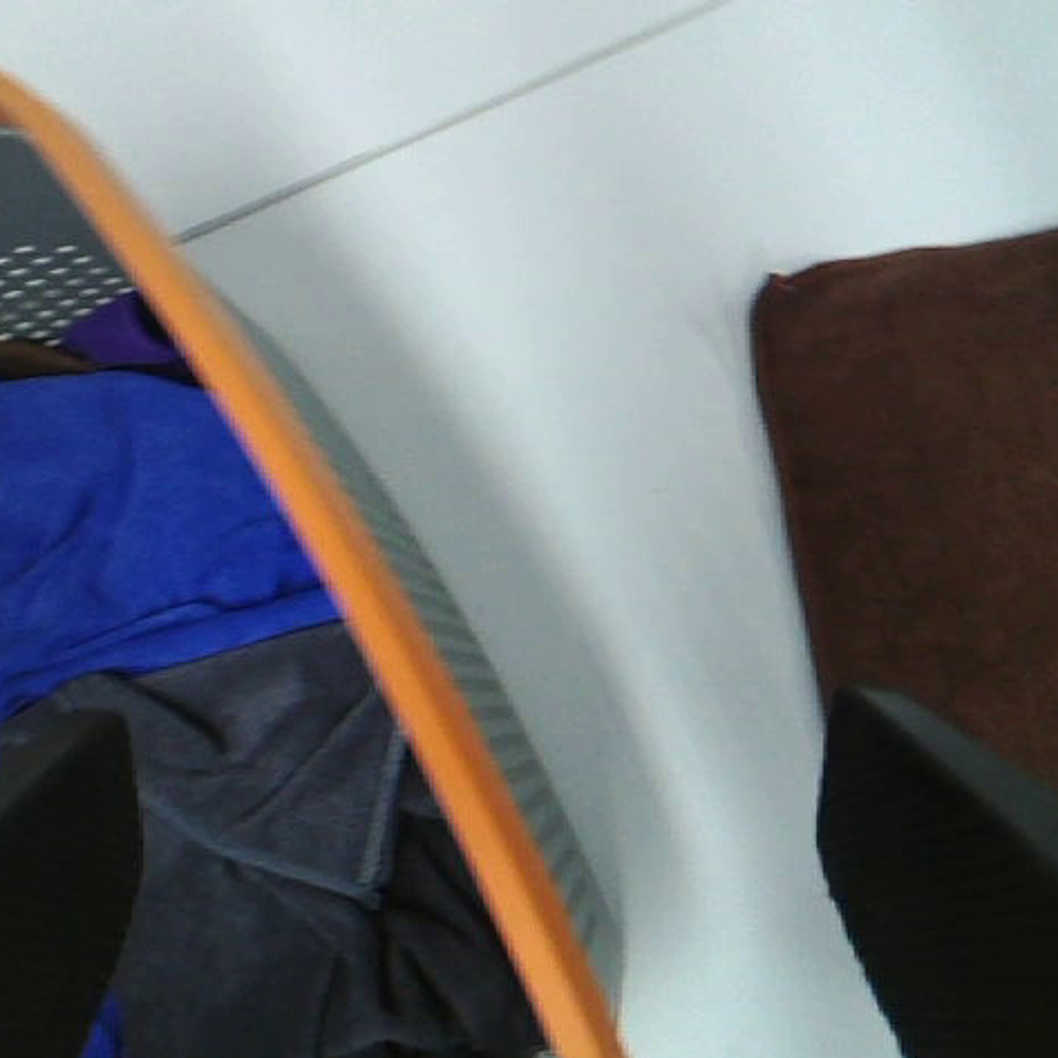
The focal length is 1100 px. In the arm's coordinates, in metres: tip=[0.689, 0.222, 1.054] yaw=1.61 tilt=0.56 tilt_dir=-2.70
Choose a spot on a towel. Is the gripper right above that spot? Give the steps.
Towel: pixel (1009, 470)
Going straight down, the gripper lands at: (646, 692)
Offset right in the picture ≈ 0.135 m
Offset up in the picture ≈ 0.085 m
Picture right, in the arm's axes = (cos(yaw), sin(yaw)) = (cos(1.61), sin(1.61)) = (-0.039, 0.999)
Picture up, in the arm's axes = (-sin(yaw), cos(yaw)) = (-0.999, -0.039)
Move = offset right * picture right + offset up * picture up = 0.135 * (-0.039, 0.999) + 0.085 * (-0.999, -0.039) = (-0.090, 0.132) m
Goal = tip + move = (0.689, 0.222) + (-0.090, 0.132) = (0.599, 0.354) m
Distance to move = sqrt((-0.090)^2 + 0.132^2) = 0.160 m
Lined up (within 0.02 m)? 0.160 >= 0.02, so no
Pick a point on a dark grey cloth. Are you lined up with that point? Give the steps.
Dark grey cloth: pixel (251, 851)
Going straight down, the gripper lands at: (646, 692)
Offset right in the picture ≈ -0.137 m
Offset up in the picture ≈ -0.058 m
Picture right, in the arm's axes = (cos(yaw), sin(yaw)) = (cos(1.61), sin(1.61)) = (-0.039, 0.999)
Picture up, in the arm's axes = (-sin(yaw), cos(yaw)) = (-0.999, -0.039)
Move = offset right * picture right + offset up * picture up = -0.137 * (-0.039, 0.999) + (-0.058) * (-0.999, -0.039) = (0.063, -0.135) m
Goal = tip + move = (0.689, 0.222) + (0.063, -0.135) = (0.752, 0.087) m
Distance to move = sqrt(0.063^2 + (-0.135)^2) = 0.149 m
Lined up (within 0.02 m)? 0.149 >= 0.02, so no
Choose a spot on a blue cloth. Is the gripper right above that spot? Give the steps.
Blue cloth: pixel (50, 515)
Going straight down, the gripper lands at: (646, 692)
Offset right in the picture ≈ -0.231 m
Offset up in the picture ≈ 0.065 m
Picture right, in the arm's axes = (cos(yaw), sin(yaw)) = (cos(1.61), sin(1.61)) = (-0.039, 0.999)
Picture up, in the arm's axes = (-sin(yaw), cos(yaw)) = (-0.999, -0.039)
Move = offset right * picture right + offset up * picture up = -0.231 * (-0.039, 0.999) + 0.065 * (-0.999, -0.039) = (-0.056, -0.233) m
Goal = tip + move = (0.689, 0.222) + (-0.056, -0.233) = (0.633, -0.011) m
Distance to move = sqrt((-0.056)^2 + (-0.233)^2) = 0.240 m
Lined up (within 0.02 m)? 0.240 >= 0.02, so no
